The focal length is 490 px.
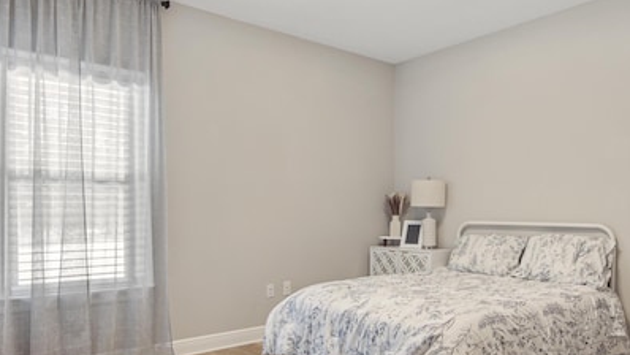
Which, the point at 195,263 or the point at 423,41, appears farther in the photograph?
the point at 423,41

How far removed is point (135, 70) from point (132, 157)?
23.8 inches

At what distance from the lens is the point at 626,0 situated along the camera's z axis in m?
3.35

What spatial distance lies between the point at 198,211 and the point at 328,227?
130 cm

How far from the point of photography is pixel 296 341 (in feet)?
9.53

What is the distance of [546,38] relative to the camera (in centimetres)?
380

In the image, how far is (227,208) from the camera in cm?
397

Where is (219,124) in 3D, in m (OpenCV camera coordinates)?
(-0.74, -0.41, 3.96)

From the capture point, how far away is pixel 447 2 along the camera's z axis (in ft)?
11.9

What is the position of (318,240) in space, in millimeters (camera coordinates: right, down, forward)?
(43, 581, 4521)

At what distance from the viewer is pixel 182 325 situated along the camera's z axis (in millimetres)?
3691

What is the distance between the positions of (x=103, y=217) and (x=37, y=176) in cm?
47

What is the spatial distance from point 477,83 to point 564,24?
835mm

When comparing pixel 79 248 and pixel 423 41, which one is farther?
pixel 423 41

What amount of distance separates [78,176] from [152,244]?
66 centimetres

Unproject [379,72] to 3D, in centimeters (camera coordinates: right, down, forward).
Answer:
(66, -107, 507)

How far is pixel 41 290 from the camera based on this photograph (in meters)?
3.08

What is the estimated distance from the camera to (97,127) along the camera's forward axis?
11.1 feet

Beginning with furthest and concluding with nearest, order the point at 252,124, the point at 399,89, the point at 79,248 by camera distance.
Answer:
the point at 399,89 → the point at 252,124 → the point at 79,248

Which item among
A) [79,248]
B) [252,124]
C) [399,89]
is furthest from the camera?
[399,89]

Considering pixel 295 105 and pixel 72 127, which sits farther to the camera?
pixel 295 105

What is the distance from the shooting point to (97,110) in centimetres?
338

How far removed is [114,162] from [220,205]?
33.7 inches
